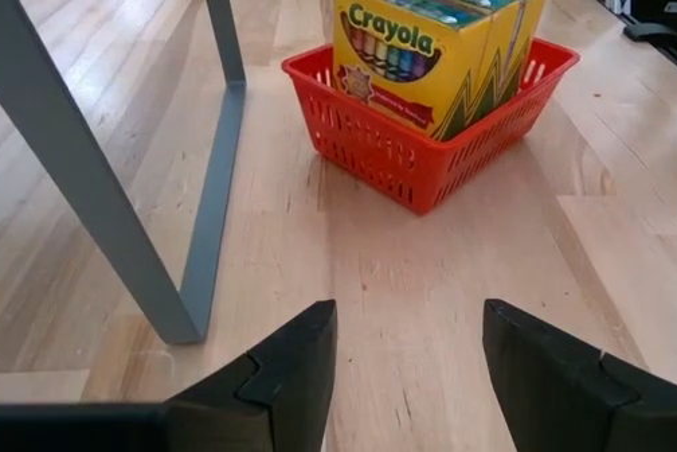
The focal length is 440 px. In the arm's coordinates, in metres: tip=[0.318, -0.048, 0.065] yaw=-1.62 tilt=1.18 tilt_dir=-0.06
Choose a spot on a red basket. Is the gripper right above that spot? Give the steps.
Red basket: at (395, 155)
Spot straight below the gripper: (396, 448)
Error right in the picture ≈ 0.003 m
Error up in the picture ≈ 0.129 m
Picture right, in the arm's axes = (cos(yaw), sin(yaw)) = (cos(-1.62), sin(-1.62)) = (-0.049, -0.999)
Picture up, in the arm's axes = (-sin(yaw), cos(yaw)) = (0.999, -0.049)
Move = error right * picture right + error up * picture up = 0.003 * (-0.049, -0.999) + 0.129 * (0.999, -0.049) = (0.129, -0.009) m
Goal = tip + move = (0.318, -0.048) + (0.129, -0.009) = (0.447, -0.057) m
Distance to move = sqrt(0.129^2 + (-0.009)^2) = 0.129 m
Lined up (within 0.02 m)? 0.129 >= 0.02, so no
